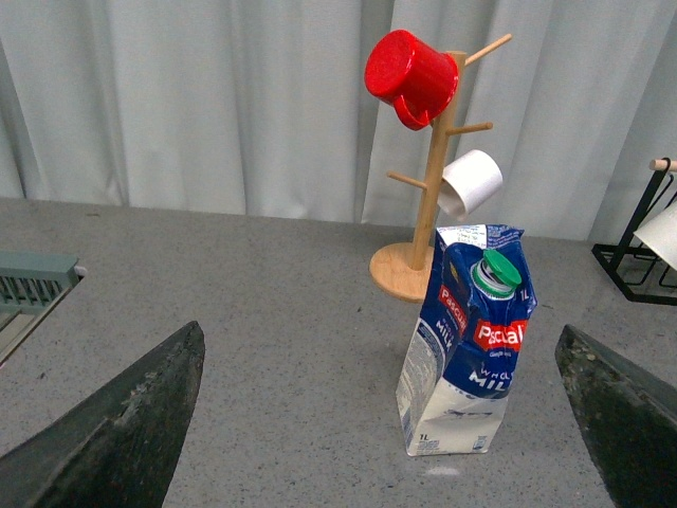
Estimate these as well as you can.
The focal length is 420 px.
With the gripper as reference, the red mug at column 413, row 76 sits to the right.
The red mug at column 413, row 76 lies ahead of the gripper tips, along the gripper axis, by 0.347 meters.
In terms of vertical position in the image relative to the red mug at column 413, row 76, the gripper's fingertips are further down.
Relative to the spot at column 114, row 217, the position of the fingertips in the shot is lower.
